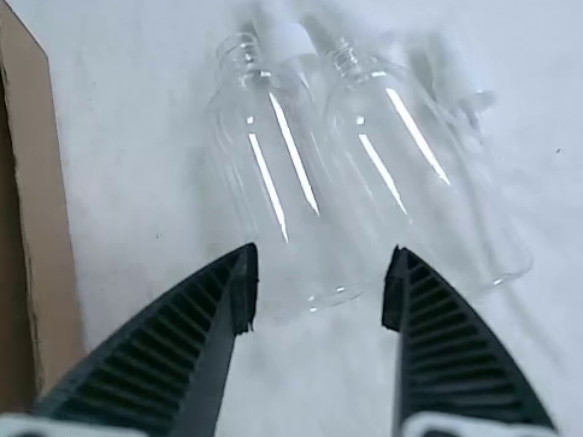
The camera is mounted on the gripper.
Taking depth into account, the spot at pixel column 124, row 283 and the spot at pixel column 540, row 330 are 0.166 m apart.
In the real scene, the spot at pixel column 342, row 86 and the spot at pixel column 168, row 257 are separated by 0.108 m, point to point.
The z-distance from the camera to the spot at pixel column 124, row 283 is 0.223 m.
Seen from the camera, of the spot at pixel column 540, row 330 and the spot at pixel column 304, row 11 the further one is the spot at pixel column 304, row 11.
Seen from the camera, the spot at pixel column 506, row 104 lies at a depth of 0.245 m.
